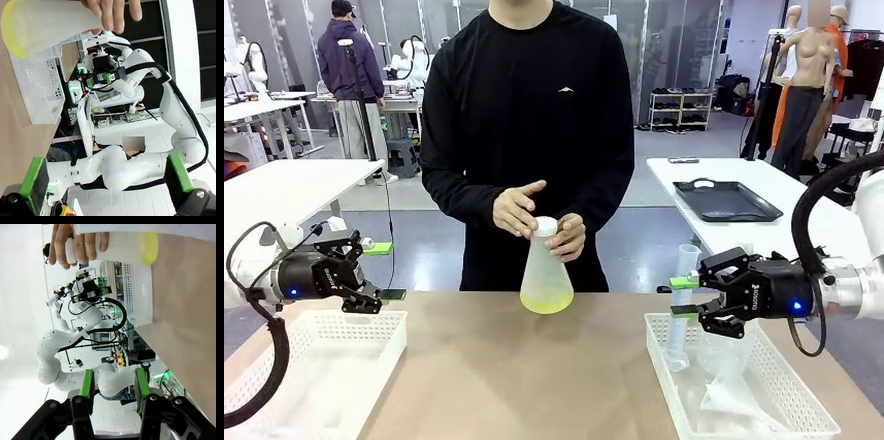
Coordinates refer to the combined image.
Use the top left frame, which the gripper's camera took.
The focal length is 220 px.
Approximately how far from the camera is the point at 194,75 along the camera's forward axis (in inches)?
180.37

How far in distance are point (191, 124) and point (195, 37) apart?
13.237 ft

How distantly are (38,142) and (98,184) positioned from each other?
2110mm

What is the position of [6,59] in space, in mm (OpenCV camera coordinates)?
(-268, -128, 514)

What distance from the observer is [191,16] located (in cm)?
397.5

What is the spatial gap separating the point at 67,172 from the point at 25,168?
1.142ft

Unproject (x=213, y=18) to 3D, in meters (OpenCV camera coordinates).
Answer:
(2.438, -2.040, 4.203)

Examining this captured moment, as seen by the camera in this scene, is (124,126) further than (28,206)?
Yes

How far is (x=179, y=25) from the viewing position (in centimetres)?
404.7

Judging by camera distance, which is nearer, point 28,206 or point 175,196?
point 28,206

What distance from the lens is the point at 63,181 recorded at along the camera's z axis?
33.42 inches

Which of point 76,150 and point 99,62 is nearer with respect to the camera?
point 99,62

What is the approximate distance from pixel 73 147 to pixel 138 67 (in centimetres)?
193.7

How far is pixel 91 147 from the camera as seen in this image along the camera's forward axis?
2.28 metres

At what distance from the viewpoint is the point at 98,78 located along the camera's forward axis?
615 millimetres

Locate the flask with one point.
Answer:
[45, 25]

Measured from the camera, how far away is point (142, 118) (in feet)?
16.64

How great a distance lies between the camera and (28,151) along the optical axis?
22.16 inches
